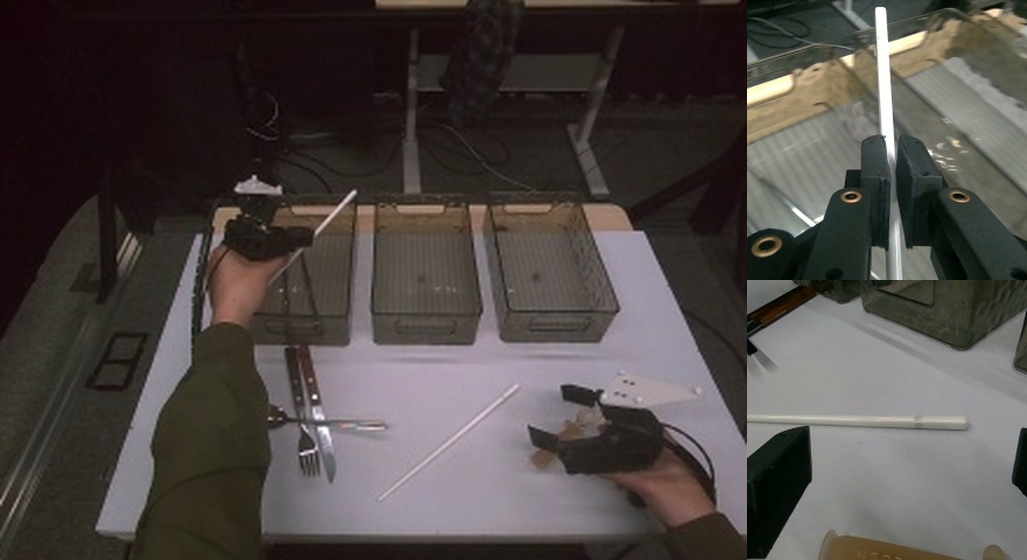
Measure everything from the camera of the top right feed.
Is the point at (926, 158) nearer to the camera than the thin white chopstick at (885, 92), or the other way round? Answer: The point at (926, 158) is the nearer one.
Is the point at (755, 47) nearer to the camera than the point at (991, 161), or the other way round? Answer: The point at (991, 161) is the nearer one.
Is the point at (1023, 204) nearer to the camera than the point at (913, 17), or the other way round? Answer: The point at (1023, 204) is the nearer one.
